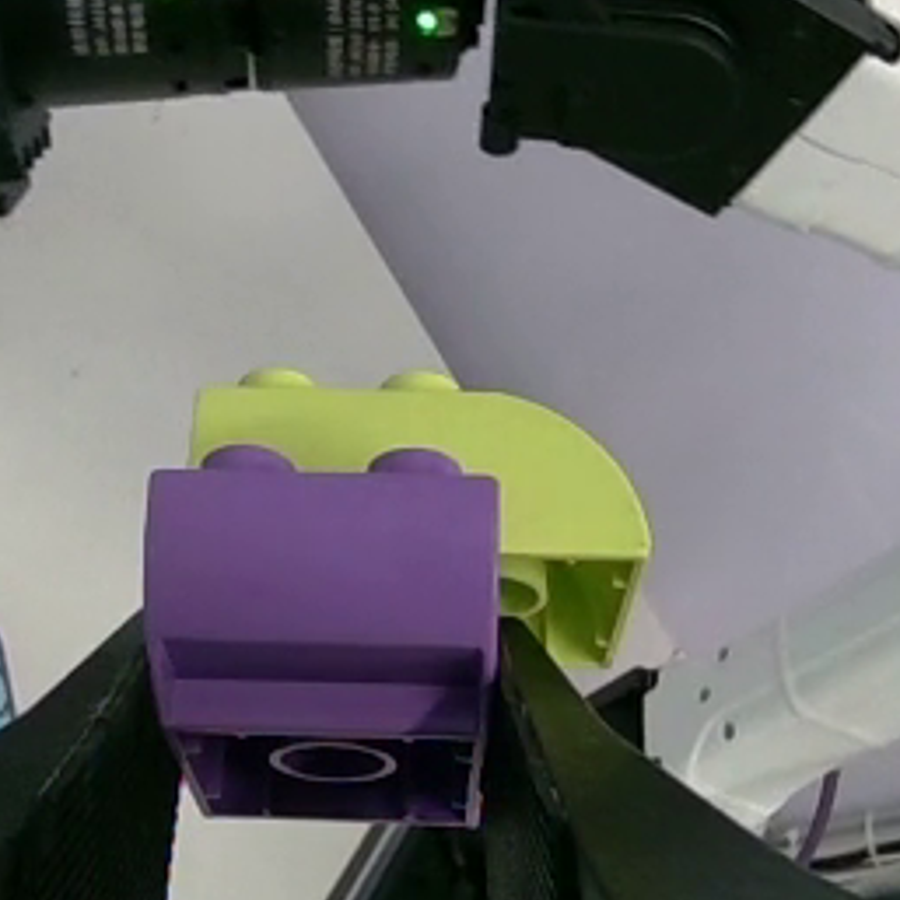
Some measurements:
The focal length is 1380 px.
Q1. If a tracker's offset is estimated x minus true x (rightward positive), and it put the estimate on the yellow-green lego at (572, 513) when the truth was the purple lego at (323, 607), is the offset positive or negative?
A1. Positive

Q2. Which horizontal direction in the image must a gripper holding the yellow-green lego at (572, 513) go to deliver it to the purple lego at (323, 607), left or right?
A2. Left

